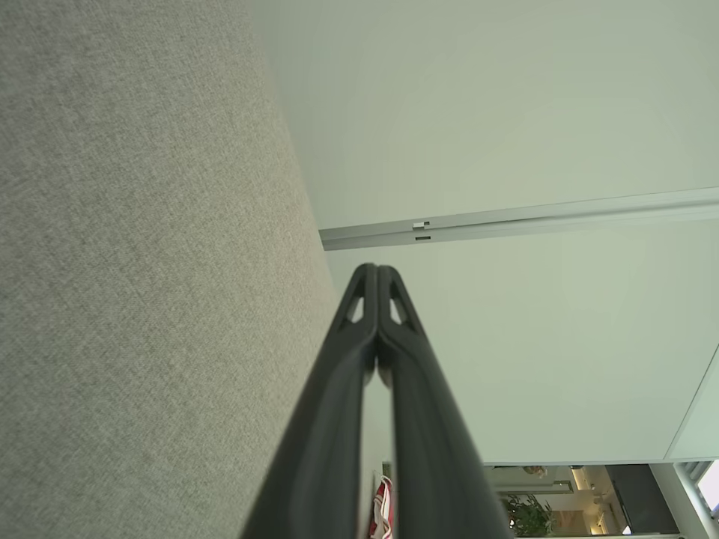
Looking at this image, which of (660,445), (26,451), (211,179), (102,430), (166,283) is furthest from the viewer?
(660,445)

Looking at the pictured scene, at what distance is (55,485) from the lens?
0.380 ft

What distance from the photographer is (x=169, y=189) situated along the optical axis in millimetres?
191

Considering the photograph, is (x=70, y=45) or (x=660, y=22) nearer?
(x=70, y=45)

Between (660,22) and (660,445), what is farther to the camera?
(660,445)

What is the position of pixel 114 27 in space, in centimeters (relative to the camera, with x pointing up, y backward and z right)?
(10.5, -15.7, -10.6)

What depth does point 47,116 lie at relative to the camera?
0.407 ft

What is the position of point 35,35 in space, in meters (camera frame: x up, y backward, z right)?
(0.080, -0.122, -0.111)

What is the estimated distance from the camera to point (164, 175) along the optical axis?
0.615 feet

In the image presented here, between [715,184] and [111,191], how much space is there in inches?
35.46

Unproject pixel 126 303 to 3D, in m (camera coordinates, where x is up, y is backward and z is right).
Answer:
(-0.014, -0.156, -0.100)

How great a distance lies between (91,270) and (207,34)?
0.603 ft

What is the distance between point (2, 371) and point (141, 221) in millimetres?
84

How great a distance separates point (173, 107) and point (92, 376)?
143 mm

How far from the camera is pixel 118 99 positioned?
15.8 centimetres

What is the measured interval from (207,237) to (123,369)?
0.10 m

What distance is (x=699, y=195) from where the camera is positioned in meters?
0.64

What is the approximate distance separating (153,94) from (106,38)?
3.2cm

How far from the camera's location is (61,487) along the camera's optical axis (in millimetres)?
118

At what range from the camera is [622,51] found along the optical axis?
0.54 meters

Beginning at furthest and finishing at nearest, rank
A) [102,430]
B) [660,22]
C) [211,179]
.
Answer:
[660,22] > [211,179] > [102,430]

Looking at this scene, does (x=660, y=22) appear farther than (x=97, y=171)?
Yes

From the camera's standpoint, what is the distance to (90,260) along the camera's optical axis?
0.14 m
